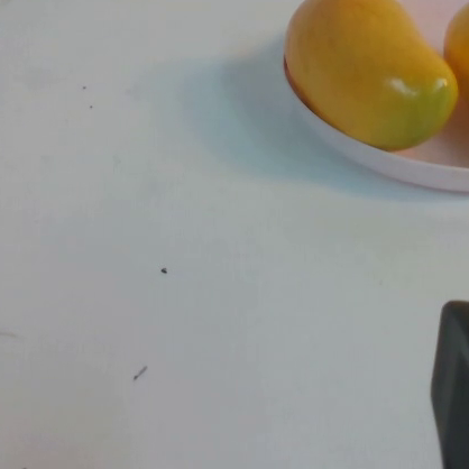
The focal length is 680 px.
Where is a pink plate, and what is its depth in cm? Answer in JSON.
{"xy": [468, 157], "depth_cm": 33.2}
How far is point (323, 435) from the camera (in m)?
0.231
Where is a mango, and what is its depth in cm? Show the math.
Location: (364, 70)
Endpoints: (312, 110), (417, 30)
Size in the image = √((417 − 312)² + (110 − 30)²) = 132 px
Real size ≈ 5.9 cm
Distance = focal length × real size / size in the image = 680 × 5.9 / 132 = 30.4 cm
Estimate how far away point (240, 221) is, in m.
0.308
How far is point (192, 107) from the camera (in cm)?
37.5
